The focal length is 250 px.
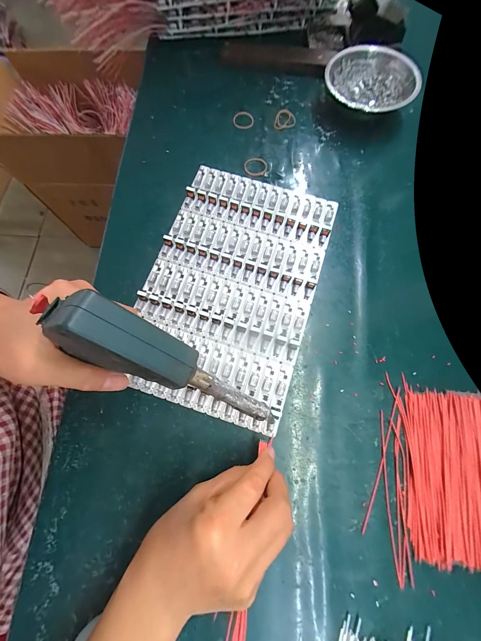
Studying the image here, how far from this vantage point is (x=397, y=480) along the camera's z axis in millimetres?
245

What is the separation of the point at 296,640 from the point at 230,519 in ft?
0.503

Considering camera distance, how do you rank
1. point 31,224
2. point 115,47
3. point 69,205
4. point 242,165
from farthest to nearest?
point 31,224
point 69,205
point 115,47
point 242,165

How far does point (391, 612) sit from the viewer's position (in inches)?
8.58

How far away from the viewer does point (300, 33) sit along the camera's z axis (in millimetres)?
428

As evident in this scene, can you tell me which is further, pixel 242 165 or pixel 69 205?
pixel 69 205

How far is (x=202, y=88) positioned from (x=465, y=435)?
0.576 metres

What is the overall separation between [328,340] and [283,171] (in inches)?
9.43

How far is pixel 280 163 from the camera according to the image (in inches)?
13.79

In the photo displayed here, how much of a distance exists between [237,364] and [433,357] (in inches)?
8.45

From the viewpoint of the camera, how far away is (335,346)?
28.0 cm

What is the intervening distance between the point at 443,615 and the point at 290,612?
133 millimetres

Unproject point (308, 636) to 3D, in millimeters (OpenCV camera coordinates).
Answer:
(58, 269, 213)

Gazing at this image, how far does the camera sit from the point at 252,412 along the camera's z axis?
203 millimetres

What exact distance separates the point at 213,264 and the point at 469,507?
345 millimetres

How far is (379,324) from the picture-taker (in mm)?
287

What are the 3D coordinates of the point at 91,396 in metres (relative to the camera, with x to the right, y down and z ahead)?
(-0.157, 0.080, 0.264)

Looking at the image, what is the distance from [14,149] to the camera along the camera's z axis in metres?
0.647

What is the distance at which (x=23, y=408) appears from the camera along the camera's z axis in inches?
10.67

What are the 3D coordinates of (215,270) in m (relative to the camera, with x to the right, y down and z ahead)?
(-0.030, -0.061, 0.305)

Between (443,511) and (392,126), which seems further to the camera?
(392,126)

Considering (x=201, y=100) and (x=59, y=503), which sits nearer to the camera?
(x=59, y=503)

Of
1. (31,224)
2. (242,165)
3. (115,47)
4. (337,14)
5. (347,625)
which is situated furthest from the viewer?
(31,224)
